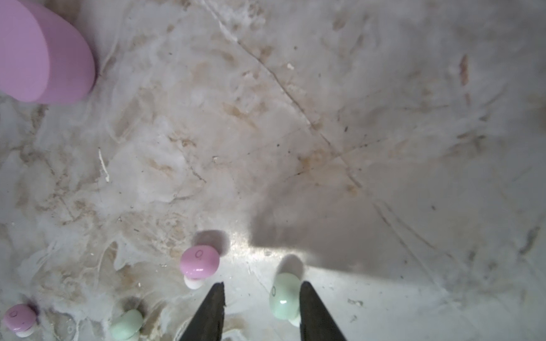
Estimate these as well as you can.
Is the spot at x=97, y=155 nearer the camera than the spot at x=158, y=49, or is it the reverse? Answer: The spot at x=158, y=49.
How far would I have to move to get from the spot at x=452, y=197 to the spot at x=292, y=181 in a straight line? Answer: 6.5 cm.
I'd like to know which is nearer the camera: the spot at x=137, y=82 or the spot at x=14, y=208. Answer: The spot at x=137, y=82.
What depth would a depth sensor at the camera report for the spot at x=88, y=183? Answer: 12.7 cm.
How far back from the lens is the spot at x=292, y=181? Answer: 10.1 cm.
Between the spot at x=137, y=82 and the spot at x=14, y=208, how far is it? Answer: 14.7 cm.
